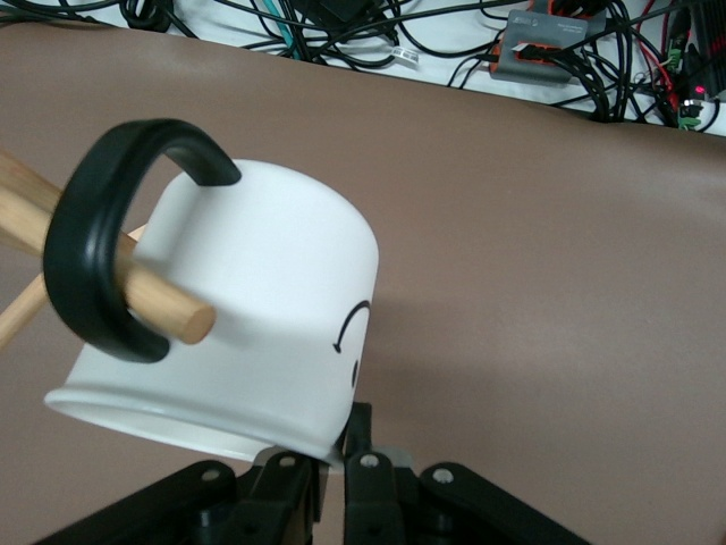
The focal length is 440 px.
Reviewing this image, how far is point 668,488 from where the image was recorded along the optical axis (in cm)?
46.2

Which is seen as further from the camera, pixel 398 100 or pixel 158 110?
pixel 398 100

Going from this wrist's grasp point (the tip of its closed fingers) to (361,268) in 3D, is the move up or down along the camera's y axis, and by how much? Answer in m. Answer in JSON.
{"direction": "up", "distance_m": 0.065}

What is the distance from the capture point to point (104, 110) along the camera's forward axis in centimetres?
43.1

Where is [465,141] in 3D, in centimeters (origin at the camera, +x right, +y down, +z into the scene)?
(11.0, -15.1, 48.8)

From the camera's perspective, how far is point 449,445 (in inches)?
17.11

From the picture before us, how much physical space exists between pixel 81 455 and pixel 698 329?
647mm

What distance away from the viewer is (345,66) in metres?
0.49

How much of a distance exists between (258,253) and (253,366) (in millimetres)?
33

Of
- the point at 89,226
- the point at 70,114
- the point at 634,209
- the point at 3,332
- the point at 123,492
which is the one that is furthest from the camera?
the point at 634,209

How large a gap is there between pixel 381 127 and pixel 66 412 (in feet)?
1.36

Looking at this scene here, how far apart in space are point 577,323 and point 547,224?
0.11 metres

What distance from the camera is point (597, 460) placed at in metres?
0.46

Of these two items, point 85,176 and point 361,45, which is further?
point 361,45

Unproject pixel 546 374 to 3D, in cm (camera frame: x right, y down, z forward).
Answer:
(18.9, 10.2, 46.2)

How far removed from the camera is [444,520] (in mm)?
105

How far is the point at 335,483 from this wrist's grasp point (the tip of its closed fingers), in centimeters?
28.2

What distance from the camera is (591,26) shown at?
1.684 ft

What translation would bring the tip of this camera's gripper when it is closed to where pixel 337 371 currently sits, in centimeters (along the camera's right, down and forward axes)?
(0.1, -3.2, -2.5)

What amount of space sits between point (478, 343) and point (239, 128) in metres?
0.33

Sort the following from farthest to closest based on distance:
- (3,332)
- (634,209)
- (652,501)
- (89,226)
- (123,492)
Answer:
(634,209)
(652,501)
(123,492)
(3,332)
(89,226)

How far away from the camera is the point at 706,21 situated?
0.54 m

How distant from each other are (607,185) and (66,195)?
1.799 ft

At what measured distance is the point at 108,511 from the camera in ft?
0.32

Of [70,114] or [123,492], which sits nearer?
[123,492]

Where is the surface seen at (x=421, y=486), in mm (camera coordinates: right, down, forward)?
(14, 53, 111)

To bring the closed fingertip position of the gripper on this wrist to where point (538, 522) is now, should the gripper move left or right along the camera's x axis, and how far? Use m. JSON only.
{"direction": "right", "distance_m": 0.047}
